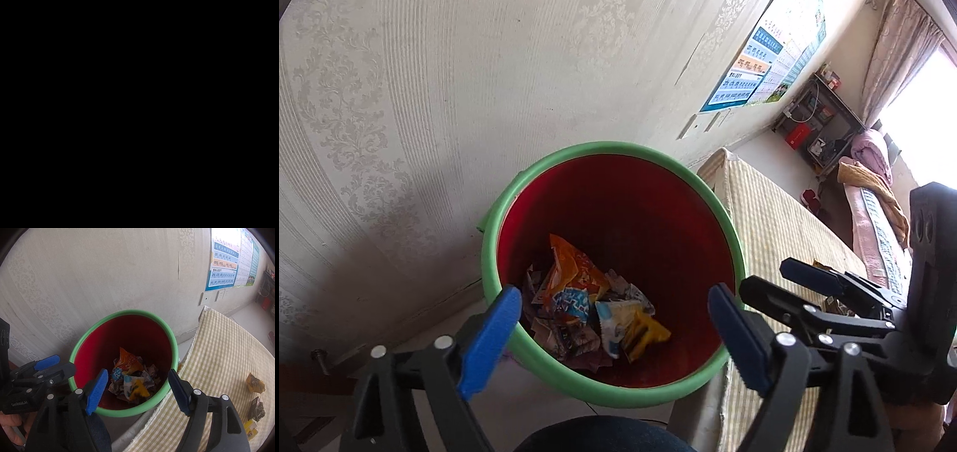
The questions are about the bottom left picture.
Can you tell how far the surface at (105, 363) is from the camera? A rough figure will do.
36cm.
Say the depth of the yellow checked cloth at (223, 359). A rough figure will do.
18cm.
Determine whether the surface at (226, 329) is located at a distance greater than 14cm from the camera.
Yes.
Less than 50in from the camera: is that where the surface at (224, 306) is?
Yes.
